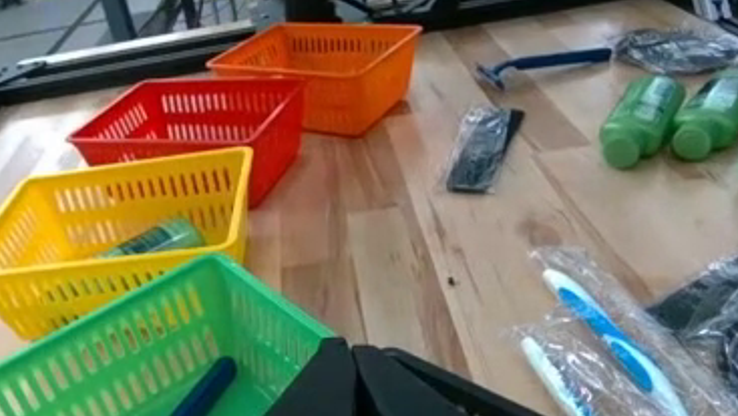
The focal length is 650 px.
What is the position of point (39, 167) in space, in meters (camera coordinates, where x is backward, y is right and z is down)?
(-0.631, -0.334, -0.042)

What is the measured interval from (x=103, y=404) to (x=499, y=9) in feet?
2.23

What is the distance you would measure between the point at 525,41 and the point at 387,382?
0.72 meters

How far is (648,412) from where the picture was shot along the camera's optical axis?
0.975ft

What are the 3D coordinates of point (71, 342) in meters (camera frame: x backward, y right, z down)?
(-0.294, -0.143, 0.064)

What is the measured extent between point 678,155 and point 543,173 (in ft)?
0.31

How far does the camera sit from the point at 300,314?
0.29m

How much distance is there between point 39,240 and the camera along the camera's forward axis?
45.0 cm

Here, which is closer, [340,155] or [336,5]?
[340,155]

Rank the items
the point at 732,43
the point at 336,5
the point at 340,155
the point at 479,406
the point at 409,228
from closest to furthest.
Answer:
1. the point at 479,406
2. the point at 409,228
3. the point at 340,155
4. the point at 732,43
5. the point at 336,5

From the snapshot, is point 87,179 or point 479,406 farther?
point 87,179

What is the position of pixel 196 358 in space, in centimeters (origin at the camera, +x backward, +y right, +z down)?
(-34.9, -9.7, 8.4)

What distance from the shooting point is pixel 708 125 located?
1.588ft

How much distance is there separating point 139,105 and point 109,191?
181mm

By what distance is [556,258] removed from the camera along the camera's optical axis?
1.346ft

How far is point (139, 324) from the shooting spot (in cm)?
31.9

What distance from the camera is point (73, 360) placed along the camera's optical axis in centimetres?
29.7

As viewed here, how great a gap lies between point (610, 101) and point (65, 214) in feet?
1.52

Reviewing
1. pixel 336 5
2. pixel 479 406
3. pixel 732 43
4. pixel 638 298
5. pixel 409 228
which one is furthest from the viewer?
pixel 336 5

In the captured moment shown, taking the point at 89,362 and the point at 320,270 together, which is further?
the point at 320,270

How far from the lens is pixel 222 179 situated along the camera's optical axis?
1.528ft

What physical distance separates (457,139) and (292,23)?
0.27 m

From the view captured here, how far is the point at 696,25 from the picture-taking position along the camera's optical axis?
73.6 centimetres
